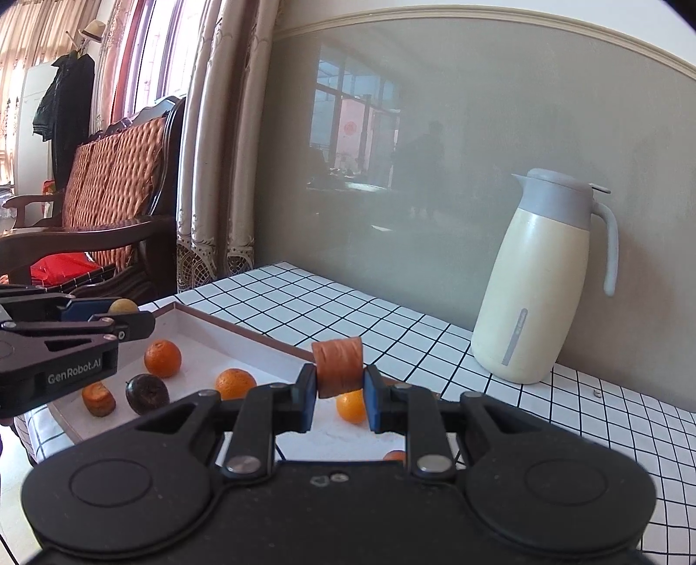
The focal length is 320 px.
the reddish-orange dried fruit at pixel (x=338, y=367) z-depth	13.6 cm
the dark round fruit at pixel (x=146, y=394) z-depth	24.6 cm
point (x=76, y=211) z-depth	118.1 cm
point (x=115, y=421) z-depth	23.5 cm
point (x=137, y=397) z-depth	24.0 cm
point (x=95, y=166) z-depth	107.5 cm
